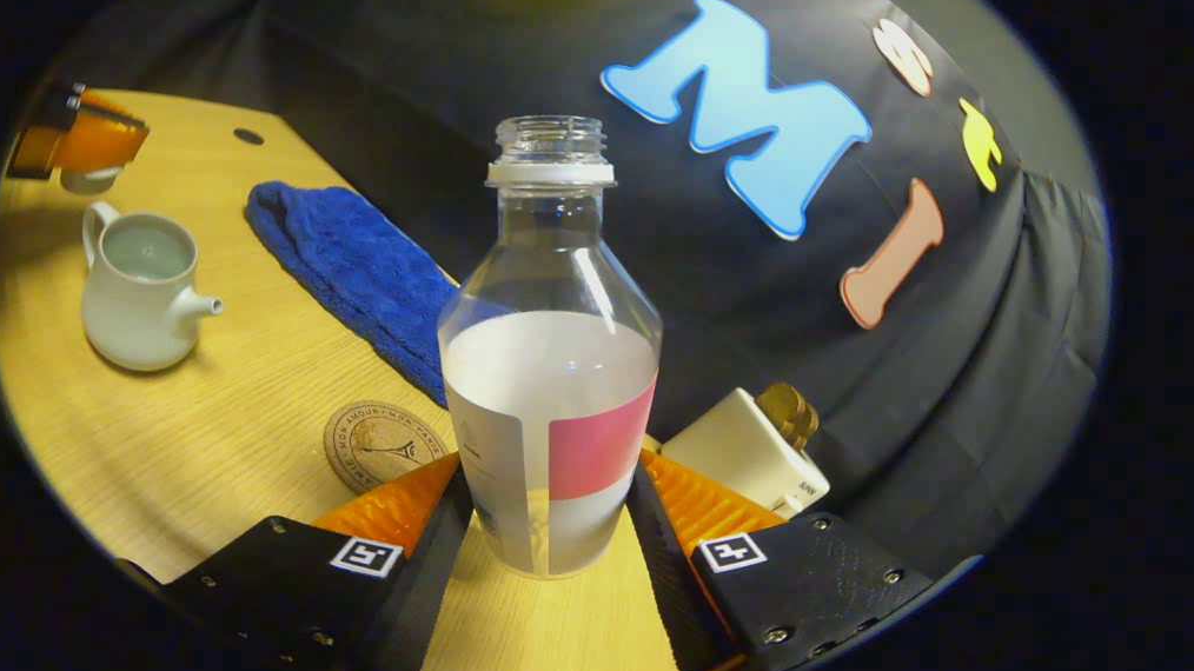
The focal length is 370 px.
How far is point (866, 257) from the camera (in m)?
0.408
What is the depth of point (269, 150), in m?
0.456
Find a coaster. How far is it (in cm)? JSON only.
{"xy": [372, 460], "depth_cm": 20.1}
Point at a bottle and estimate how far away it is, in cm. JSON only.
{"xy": [550, 327], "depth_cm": 8.1}
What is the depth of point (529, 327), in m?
0.081
